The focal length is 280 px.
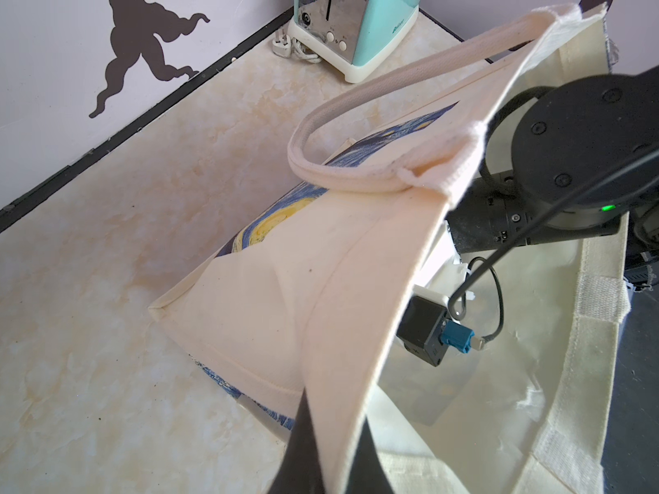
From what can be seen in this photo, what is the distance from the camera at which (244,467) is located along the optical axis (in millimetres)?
342

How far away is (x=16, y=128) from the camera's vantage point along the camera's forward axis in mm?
345

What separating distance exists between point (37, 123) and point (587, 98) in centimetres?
57.4

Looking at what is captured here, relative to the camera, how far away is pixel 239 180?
17.50 inches

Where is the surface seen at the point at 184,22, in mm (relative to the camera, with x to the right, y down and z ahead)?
(-243, -353, 444)

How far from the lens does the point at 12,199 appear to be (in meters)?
0.383

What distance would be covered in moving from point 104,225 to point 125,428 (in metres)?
0.252

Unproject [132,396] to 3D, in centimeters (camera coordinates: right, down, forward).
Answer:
(-24.3, 17.1, 33.9)

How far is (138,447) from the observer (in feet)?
1.075

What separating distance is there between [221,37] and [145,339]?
20.29 inches

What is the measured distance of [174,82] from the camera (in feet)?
1.588

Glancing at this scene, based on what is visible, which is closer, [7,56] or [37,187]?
[7,56]

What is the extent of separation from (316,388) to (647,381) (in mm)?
670

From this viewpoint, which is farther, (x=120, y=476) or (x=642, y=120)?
(x=120, y=476)

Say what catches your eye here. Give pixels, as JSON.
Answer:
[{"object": "bag", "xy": [290, 299]}]

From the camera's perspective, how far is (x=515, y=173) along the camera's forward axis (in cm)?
14.9

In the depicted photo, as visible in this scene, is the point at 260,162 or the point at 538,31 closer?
the point at 538,31

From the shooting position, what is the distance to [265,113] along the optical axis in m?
0.489
